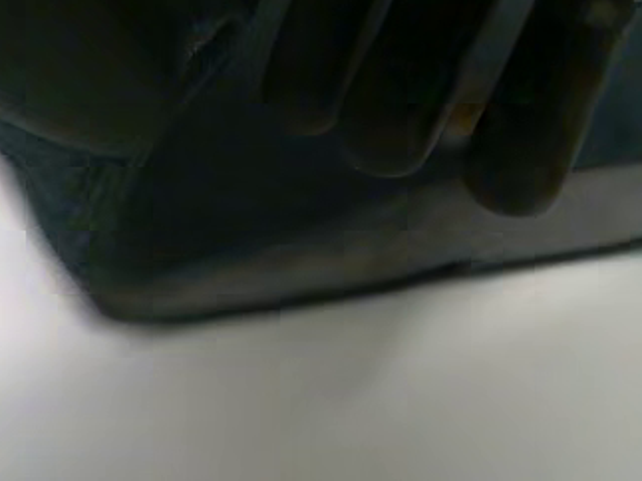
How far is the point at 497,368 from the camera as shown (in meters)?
0.195

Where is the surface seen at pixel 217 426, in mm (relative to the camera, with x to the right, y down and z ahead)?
(-23, 40, 173)

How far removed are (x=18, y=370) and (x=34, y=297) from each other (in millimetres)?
17

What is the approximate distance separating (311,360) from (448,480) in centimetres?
4.1

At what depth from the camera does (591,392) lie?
20.0 cm

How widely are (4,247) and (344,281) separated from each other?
0.080 meters

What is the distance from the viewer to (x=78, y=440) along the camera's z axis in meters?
0.165

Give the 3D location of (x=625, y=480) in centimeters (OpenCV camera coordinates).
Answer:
(7.2, 5.7, 19.4)

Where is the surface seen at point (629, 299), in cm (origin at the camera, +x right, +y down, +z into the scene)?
(8.1, 1.5, 21.3)

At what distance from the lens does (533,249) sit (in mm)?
210

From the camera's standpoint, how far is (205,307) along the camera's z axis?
0.180 metres

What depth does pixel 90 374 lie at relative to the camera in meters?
0.170

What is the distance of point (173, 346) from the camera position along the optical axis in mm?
176

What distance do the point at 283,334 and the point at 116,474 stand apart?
0.156 ft

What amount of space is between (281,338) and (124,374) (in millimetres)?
36

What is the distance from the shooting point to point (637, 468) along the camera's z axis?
19.6 cm

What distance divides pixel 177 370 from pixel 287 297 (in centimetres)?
3.1

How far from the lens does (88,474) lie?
16.3cm
